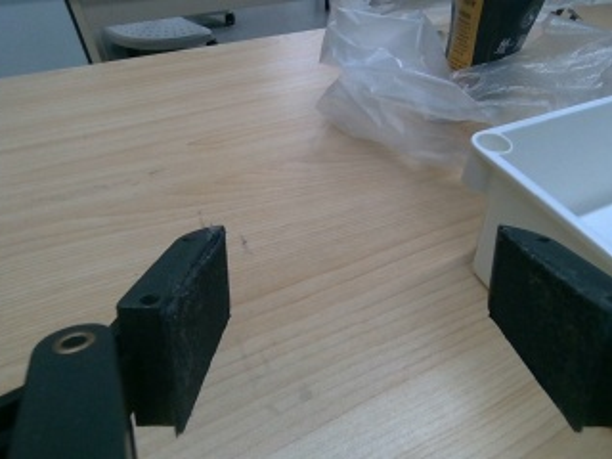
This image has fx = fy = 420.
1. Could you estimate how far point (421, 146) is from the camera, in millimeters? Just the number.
277
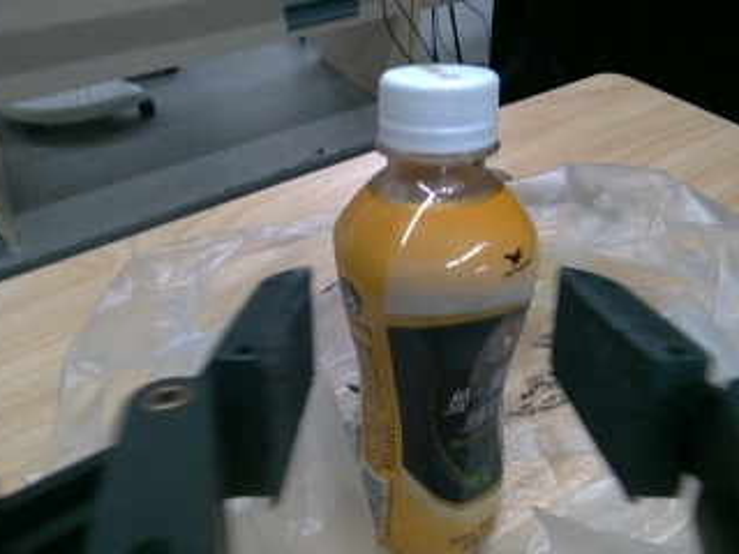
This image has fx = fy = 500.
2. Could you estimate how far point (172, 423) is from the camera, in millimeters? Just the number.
62
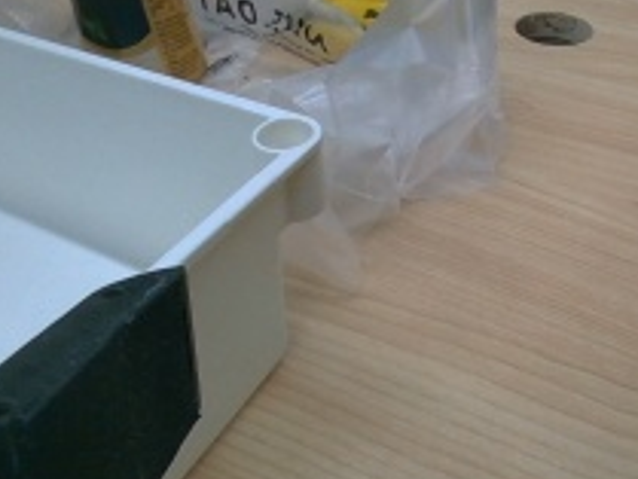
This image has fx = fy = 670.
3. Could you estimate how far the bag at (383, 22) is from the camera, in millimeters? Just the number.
262
